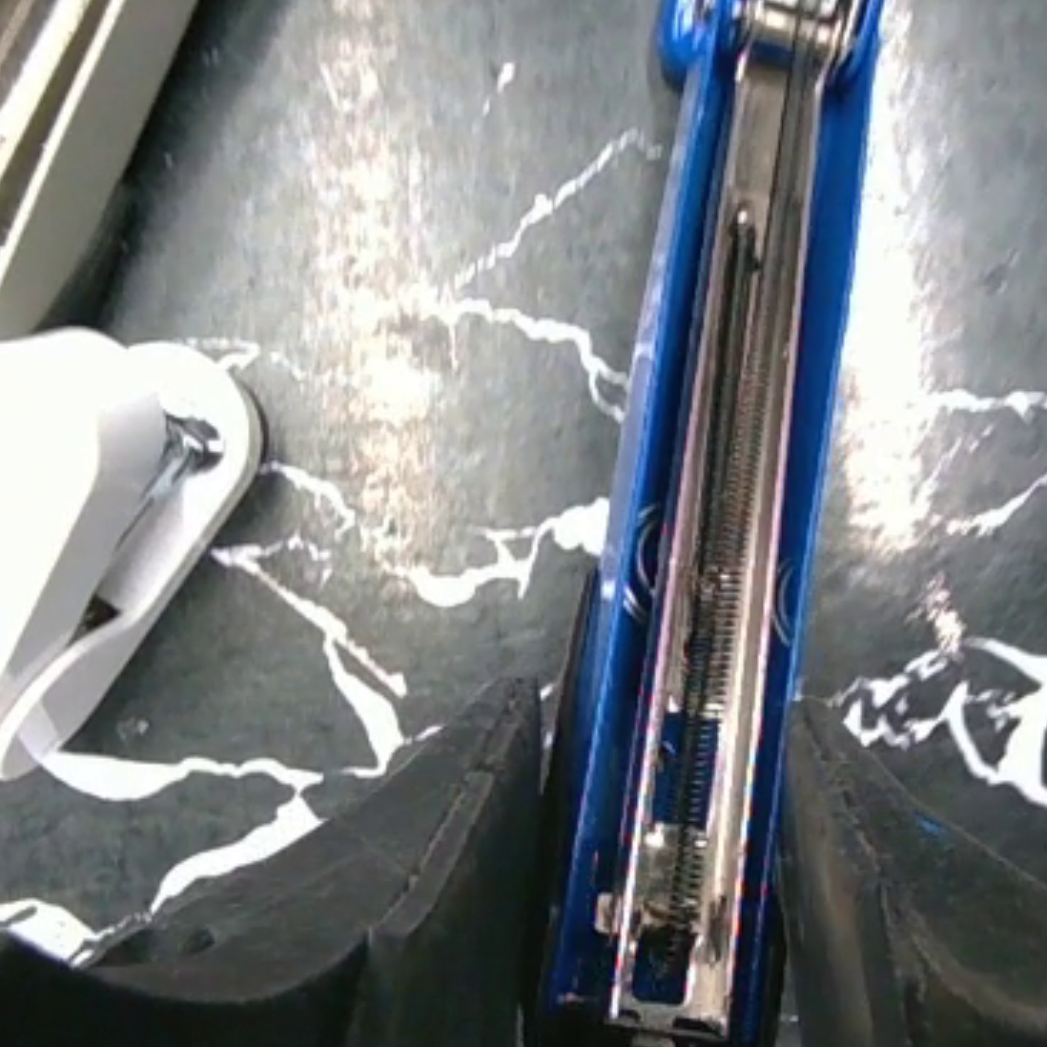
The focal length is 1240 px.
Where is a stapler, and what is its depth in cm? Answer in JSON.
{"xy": [662, 945], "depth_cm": 12.9}
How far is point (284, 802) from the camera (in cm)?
19.4
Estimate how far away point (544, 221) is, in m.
0.20
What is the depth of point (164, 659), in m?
0.19
